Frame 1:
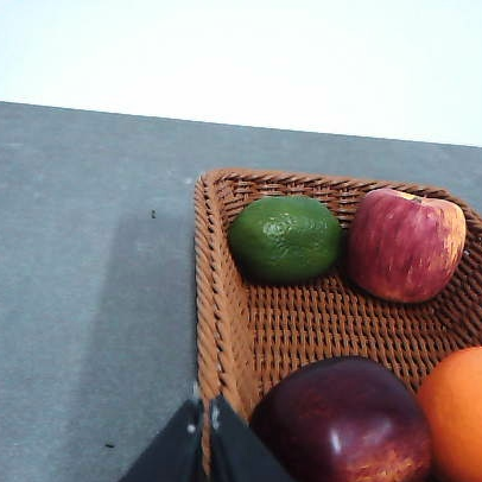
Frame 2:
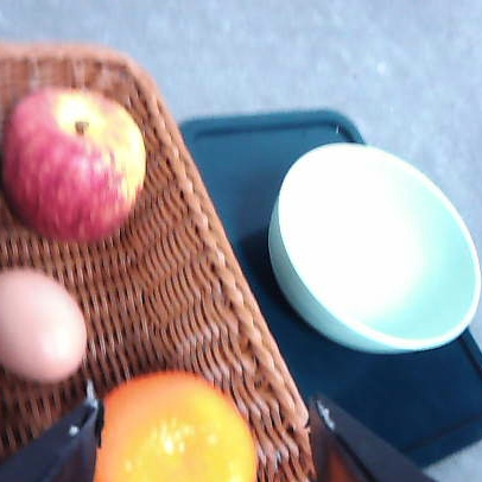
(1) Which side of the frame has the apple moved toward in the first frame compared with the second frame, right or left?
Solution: Right
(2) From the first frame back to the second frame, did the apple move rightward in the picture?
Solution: No
